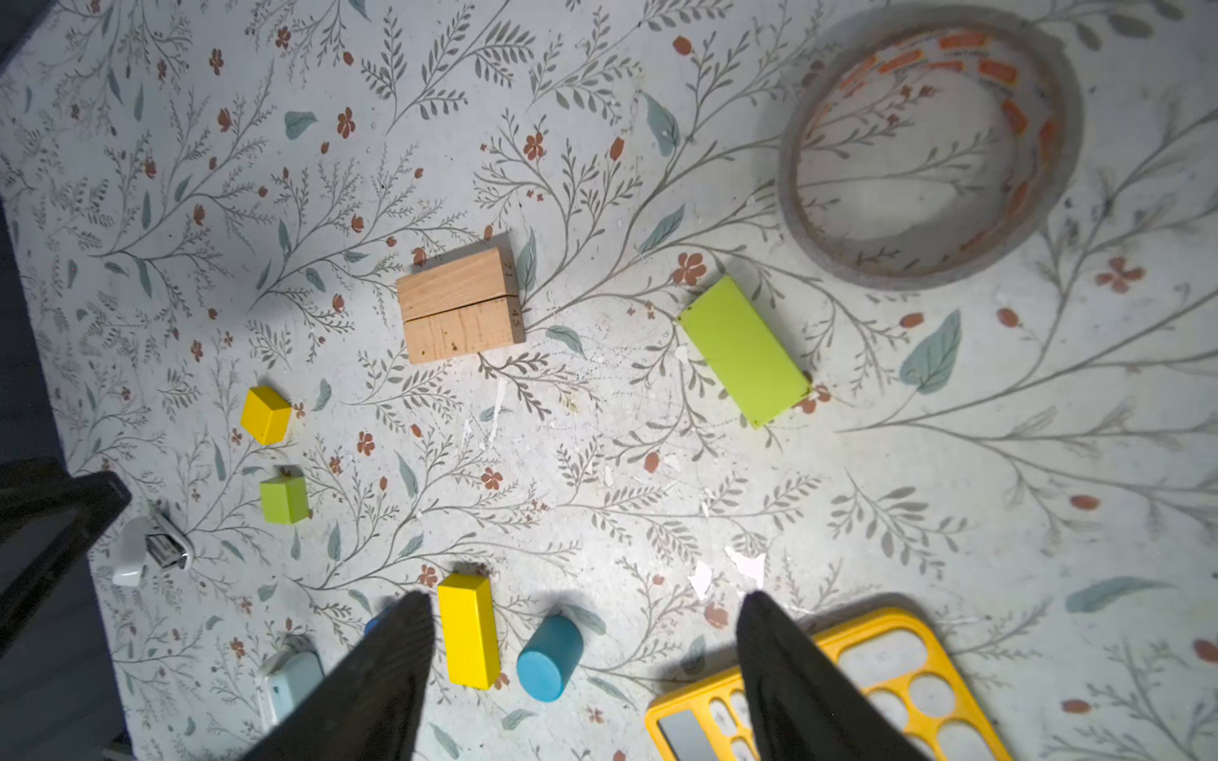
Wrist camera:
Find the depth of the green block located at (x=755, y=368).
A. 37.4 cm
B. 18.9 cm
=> B. 18.9 cm
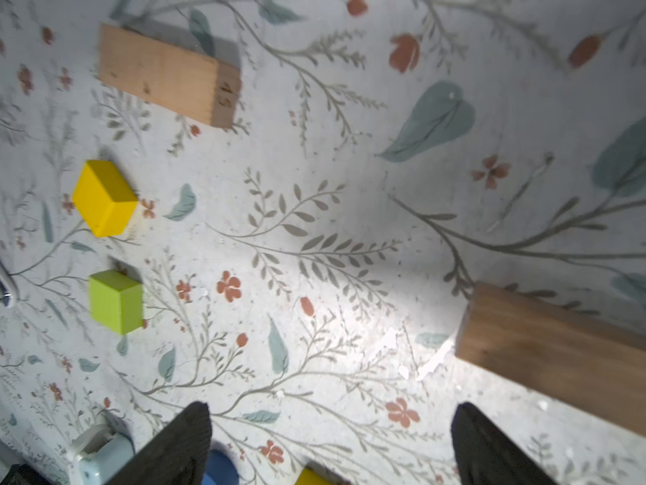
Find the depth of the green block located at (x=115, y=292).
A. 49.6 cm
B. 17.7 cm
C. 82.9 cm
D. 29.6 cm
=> B. 17.7 cm
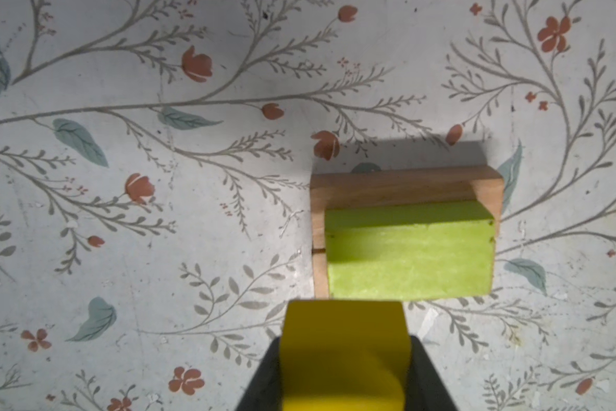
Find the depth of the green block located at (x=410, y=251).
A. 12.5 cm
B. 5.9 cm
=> A. 12.5 cm
